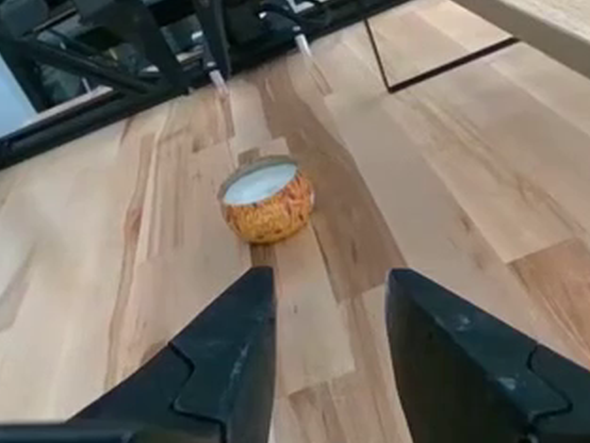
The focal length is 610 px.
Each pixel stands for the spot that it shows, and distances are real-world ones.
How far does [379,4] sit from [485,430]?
28.52 inches

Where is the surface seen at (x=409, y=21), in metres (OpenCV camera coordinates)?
(0.125, -0.217, 0.653)

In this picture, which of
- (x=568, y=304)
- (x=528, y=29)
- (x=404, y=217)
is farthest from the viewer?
(x=404, y=217)

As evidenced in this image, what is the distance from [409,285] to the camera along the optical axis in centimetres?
9.8

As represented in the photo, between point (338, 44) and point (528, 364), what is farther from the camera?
point (338, 44)

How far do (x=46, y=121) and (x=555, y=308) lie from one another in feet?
2.267

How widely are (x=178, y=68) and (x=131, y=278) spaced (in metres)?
0.153

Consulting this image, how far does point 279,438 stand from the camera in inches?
11.07

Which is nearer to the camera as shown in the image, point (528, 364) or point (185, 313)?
point (528, 364)

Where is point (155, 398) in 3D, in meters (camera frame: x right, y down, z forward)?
(-0.014, 0.018, 0.062)

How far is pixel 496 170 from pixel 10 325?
0.356 m

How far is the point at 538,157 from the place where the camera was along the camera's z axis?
0.380 m

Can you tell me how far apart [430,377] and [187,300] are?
0.320 meters

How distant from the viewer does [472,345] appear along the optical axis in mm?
75

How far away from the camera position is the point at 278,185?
393 mm

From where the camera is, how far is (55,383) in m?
0.370

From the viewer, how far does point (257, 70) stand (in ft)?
2.298

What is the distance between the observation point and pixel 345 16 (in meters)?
0.729

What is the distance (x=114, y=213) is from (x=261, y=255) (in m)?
0.195

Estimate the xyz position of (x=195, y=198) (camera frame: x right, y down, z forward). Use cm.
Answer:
(-8.2, -1.9, 50.0)

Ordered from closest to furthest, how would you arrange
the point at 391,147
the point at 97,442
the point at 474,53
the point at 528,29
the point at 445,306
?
the point at 97,442 → the point at 445,306 → the point at 528,29 → the point at 391,147 → the point at 474,53

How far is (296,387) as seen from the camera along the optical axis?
30.2cm

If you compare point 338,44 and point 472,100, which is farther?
point 338,44
